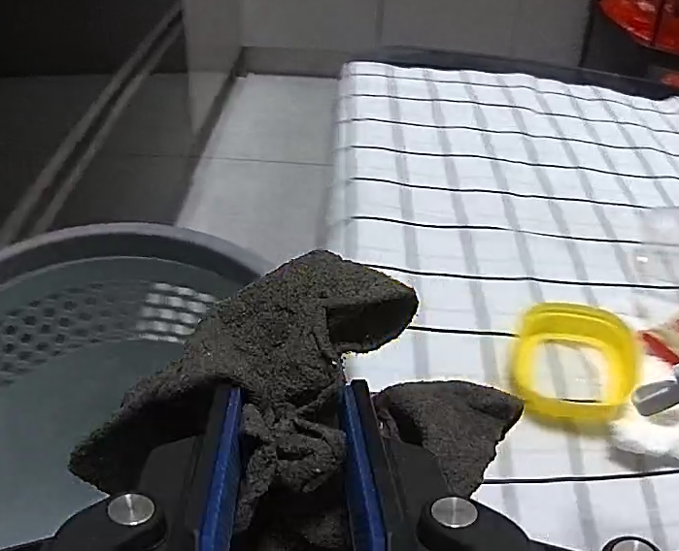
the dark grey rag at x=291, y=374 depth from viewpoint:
12.0 cm.
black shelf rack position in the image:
Not in frame.
